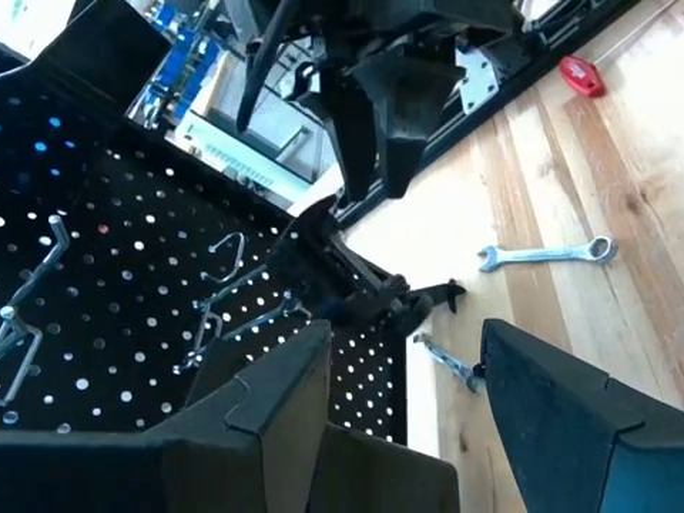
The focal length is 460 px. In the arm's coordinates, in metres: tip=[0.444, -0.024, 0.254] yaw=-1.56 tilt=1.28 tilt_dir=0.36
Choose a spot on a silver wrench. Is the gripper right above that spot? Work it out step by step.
Silver wrench: at (547, 255)
Where the gripper would land: right of the picture
Gap right in the picture ≈ -0.055 m
Gap up in the picture ≈ 0.222 m
Picture right, in the arm's axes = (cos(yaw), sin(yaw)) = (cos(-1.56), sin(-1.56)) = (0.011, -1.000)
Picture up, in the arm's axes = (-sin(yaw), cos(yaw)) = (1.000, 0.011)
Move = gap right × picture right + gap up × picture up = -0.055 × (0.011, -1.000) + 0.222 × (1.000, 0.011) = (0.221, 0.057) m
Target = tip + move = (0.444, -0.024) + (0.221, 0.057) = (0.665, 0.033) m
Distance to move = √(0.221² + 0.057²) = 0.228 m
Lined up (within 0.02 m)? 0.228 ≥ 0.02, so no
